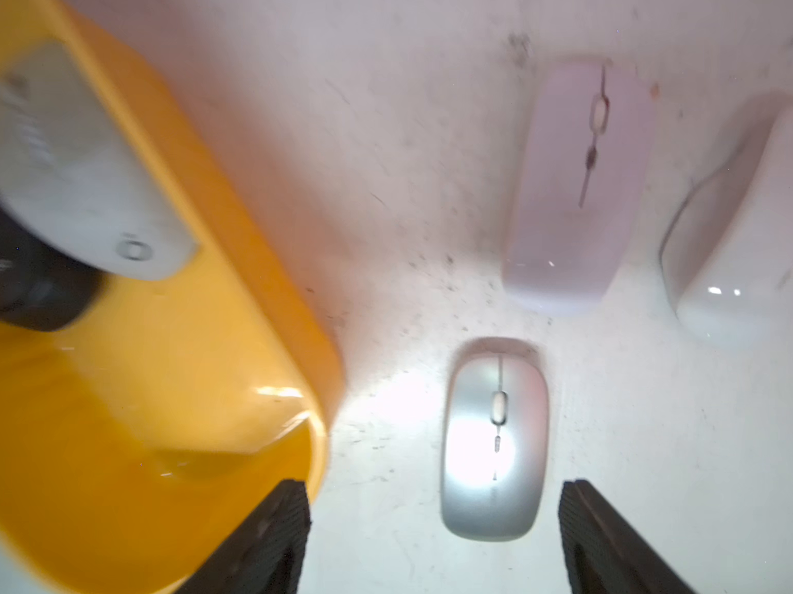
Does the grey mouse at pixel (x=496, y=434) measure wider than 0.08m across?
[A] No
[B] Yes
[A]
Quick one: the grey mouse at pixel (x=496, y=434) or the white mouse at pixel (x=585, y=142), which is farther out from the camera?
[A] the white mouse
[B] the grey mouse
[B]
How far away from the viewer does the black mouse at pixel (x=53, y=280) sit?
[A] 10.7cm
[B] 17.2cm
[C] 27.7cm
[B]
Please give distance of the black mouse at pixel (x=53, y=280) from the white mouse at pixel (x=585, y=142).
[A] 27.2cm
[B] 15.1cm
[A]
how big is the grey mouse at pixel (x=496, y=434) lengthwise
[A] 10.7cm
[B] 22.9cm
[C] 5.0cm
[A]
